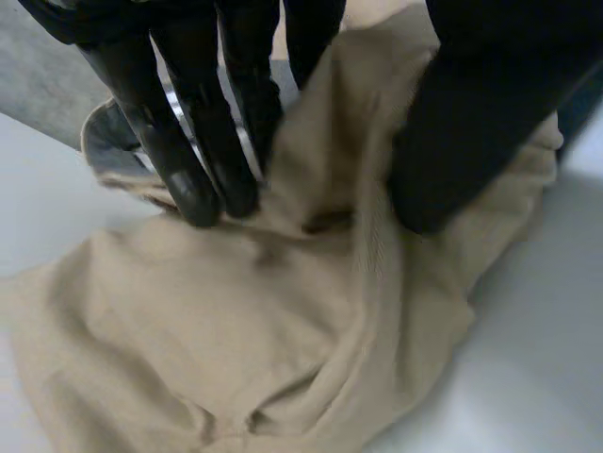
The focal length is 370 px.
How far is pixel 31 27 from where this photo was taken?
1.417 ft

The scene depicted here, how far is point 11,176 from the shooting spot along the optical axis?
40.6cm

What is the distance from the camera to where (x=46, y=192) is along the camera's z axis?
0.404 meters

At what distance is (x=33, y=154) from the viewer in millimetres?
433

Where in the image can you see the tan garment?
(282, 329)

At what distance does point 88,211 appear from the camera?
15.72 inches

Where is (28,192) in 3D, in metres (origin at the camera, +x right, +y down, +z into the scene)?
(-0.298, -0.040, 0.398)

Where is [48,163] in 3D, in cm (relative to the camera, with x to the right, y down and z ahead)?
(-29.9, -7.8, 43.1)

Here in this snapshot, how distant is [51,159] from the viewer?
43.6 centimetres

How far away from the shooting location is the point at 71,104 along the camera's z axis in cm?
46.6

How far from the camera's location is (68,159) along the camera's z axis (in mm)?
444
